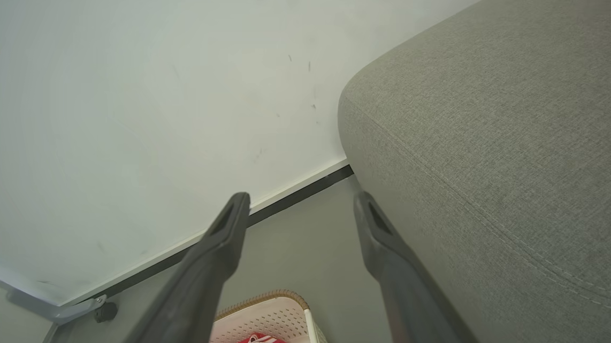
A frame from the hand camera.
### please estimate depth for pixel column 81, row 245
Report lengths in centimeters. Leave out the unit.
75.3

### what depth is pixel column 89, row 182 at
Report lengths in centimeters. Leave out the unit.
66.4

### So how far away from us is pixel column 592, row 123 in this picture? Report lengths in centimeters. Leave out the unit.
18.2

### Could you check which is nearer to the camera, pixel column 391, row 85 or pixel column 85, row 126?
pixel column 391, row 85

